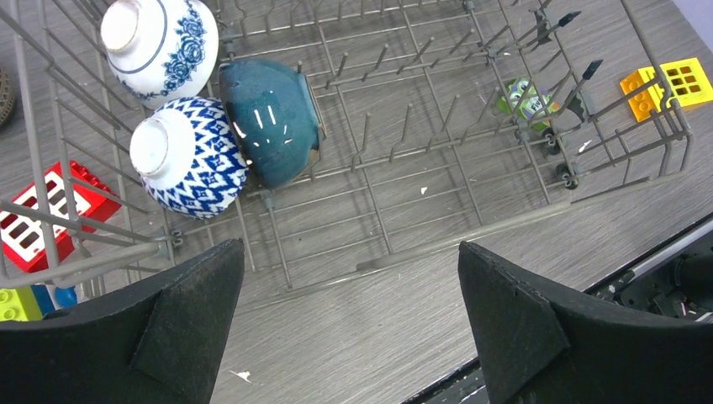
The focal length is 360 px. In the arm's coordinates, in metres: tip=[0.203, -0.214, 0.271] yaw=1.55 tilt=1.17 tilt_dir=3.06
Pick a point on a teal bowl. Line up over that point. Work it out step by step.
Teal bowl: at (266, 94)
Going straight down, the gripper lands at: (322, 288)
Gap right in the image ≈ -0.055 m
Gap up in the image ≈ 0.143 m
Image right, in the arm's axes = (cos(yaw), sin(yaw)) = (cos(1.55), sin(1.55)) = (0.021, 1.000)
Image up, in the arm's axes = (-sin(yaw), cos(yaw)) = (-1.000, 0.021)
Move = gap right × image right + gap up × image up = -0.055 × (0.021, 1.000) + 0.143 × (-1.000, 0.021) = (-0.144, -0.052) m
New position = tip + move = (0.203, -0.214) + (-0.144, -0.052) = (0.059, -0.266) m
Distance to move = √((-0.144)² + (-0.052)²) = 0.153 m
Lined up before moving (within 0.02 m)? 0.153 ≥ 0.02, so no
